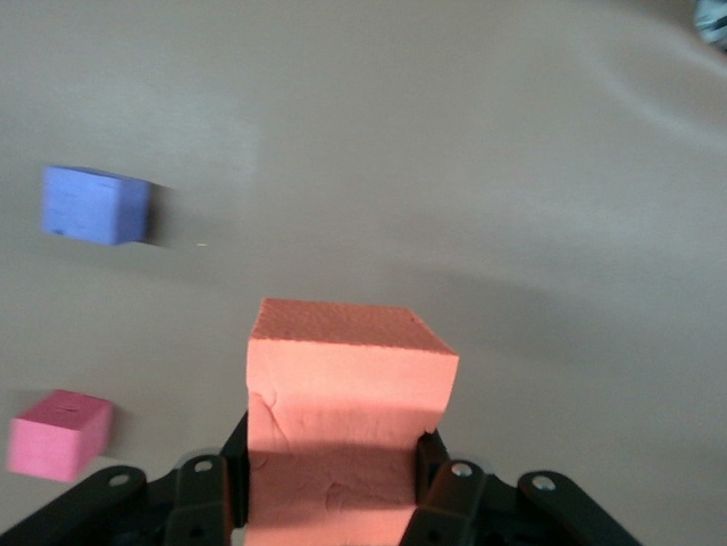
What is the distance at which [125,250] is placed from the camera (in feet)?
1.456

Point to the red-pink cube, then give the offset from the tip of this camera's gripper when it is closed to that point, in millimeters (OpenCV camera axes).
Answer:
[60,432], offset (-284, 87, 256)

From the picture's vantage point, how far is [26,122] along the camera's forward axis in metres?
0.414

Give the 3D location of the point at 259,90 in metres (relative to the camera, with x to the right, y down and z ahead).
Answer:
(-0.102, -0.178, 0.416)

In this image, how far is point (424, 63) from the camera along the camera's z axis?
416 millimetres

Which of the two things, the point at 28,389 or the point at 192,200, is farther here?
the point at 28,389

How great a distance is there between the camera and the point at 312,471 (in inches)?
4.79

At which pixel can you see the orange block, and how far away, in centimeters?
(347, 386), 12.1 centimeters

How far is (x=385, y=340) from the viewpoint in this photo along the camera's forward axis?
0.128m

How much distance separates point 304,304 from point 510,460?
1.455ft

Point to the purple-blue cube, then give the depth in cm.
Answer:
[97,205], 37.8 cm

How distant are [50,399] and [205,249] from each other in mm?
226

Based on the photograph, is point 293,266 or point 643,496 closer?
point 293,266

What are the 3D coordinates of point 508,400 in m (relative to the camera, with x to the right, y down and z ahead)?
(0.159, 0.139, 0.495)

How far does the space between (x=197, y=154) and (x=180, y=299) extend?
0.489ft

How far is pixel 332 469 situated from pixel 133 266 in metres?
0.403

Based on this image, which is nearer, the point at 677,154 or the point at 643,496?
the point at 677,154

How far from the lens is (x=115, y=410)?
479 mm

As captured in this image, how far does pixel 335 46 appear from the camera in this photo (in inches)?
16.16

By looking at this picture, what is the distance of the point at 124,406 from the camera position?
47.8 centimetres
